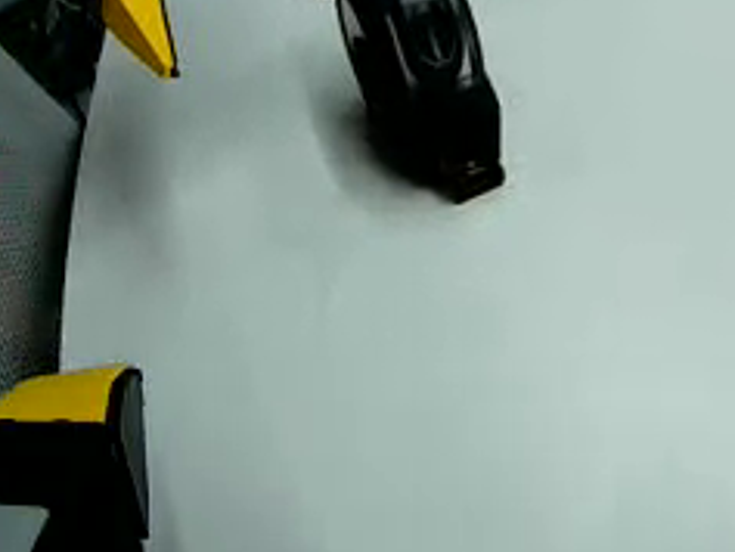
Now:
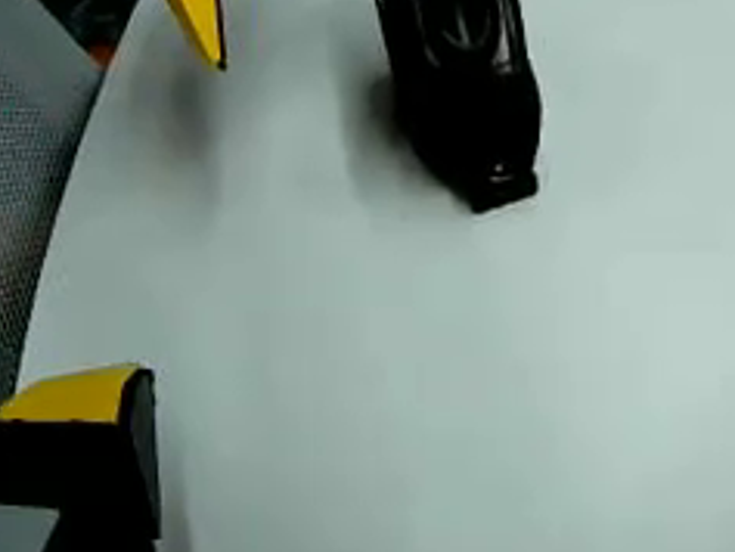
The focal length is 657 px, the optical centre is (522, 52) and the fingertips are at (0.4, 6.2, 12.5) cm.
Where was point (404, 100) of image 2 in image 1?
[376, 122]
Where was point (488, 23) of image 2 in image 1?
[454, 43]
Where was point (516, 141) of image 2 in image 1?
[483, 142]
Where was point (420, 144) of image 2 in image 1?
[394, 158]
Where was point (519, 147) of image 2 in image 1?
[487, 146]
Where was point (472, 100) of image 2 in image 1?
[441, 112]
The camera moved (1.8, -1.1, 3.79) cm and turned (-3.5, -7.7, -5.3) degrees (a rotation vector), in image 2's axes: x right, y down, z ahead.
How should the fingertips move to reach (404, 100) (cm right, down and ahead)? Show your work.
In image 1: (376, 122)
Lens distortion: small
Without the rotation = (376, 122) rotated by (3.5, 7.7, 5.3) degrees = (463, 71)
Shift in x = 463 − 404 = 59 px
Pixels from centre = 463 − 522 = -59 px
Depth = (focal length × move right − pixels from centre × move ahead) / shift = (657 × 1.8 − (-59) × 3.79) / 59 = (1182.6 − (-223.61)) / 59 = 1406.21 / 59 = 23.8 cm
Right of the camera = (x − centre x) × depth / focal length = (404 − 522) × 23.8 / 657 = -4.3 cm
Down from the camera = (y − centre y) × depth / focal length = (100 − 52) × 23.8 / 657 = 1.7 cm
From the fingertips = (right, down, depth) − fingertips = (-4.3, 1.7, 23.8) − (0.4, 6.2, 12.5) = (-4.7, -4.5, 11.3) cm
Between the fingers? no
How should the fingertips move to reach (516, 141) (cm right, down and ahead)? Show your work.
In image 1: (483, 142)
Lens distortion: small
Without the rotation = (483, 142) rotated by (3.5, 7.7, 5.3) degrees = (565, 102)
Shift in x = 565 − 516 = 49 px
Pixels from centre = 565 − 522 = 43 px
Depth = (focal length × move right − pixels from centre × move ahead) / shift = (657 × 1.8 − 43 × 3.79) / 49 = (1182.6 − 162.97) / 49 = 1019.63 / 49 = 20.8 cm
Right of the camera = (x − centre x) × depth / focal length = (516 − 522) × 20.8 / 657 = -0.2 cm
Down from the camera = (y − centre y) × depth / focal length = (141 − 52) × 20.8 / 657 = 2.8 cm
From the fingertips = (right, down, depth) − fingertips = (-0.2, 2.8, 20.8) − (0.4, 6.2, 12.5) = (-0.6, -3.4, 8.3) cm
Between the fingers? no
